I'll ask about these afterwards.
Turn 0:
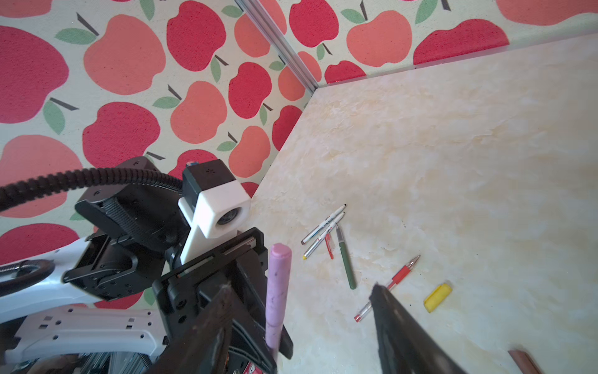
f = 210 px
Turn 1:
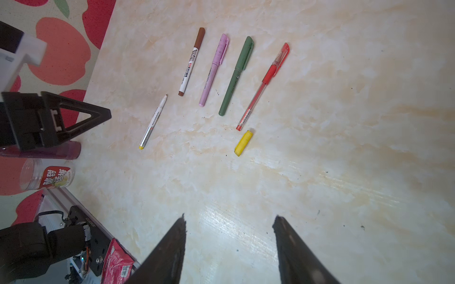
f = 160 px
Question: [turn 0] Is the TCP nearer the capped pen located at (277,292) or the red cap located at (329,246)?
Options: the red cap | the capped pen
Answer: the capped pen

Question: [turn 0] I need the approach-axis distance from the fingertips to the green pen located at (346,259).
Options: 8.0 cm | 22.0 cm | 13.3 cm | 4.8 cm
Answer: 22.0 cm

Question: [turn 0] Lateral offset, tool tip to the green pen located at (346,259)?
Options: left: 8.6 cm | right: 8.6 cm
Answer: right: 8.6 cm

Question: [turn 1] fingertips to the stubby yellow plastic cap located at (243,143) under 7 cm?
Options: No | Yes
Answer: No

